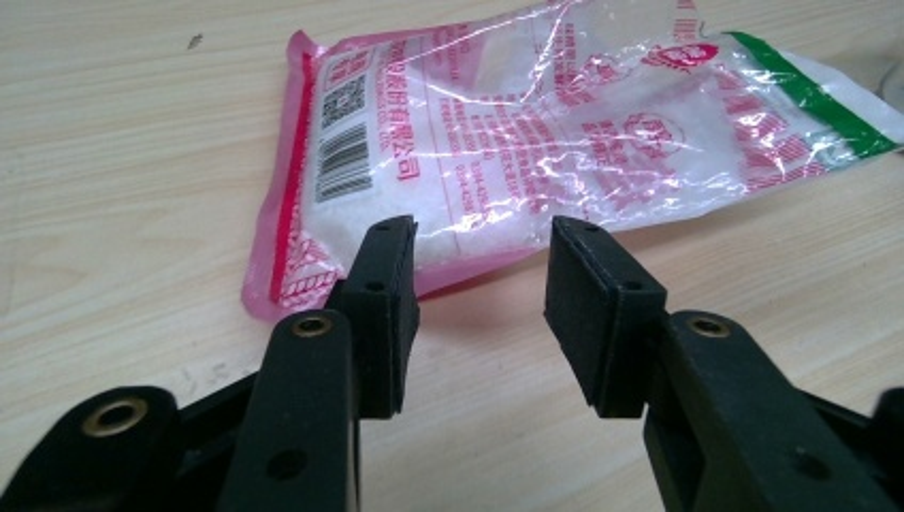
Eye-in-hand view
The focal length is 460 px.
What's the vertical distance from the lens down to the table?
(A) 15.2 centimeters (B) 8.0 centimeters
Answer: A
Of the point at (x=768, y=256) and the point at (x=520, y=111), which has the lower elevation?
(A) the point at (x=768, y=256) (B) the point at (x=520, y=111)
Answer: A
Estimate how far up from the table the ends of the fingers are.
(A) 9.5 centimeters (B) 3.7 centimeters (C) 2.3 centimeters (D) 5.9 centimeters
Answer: D
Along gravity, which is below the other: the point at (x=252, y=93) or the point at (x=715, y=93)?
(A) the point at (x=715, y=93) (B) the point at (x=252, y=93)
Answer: B
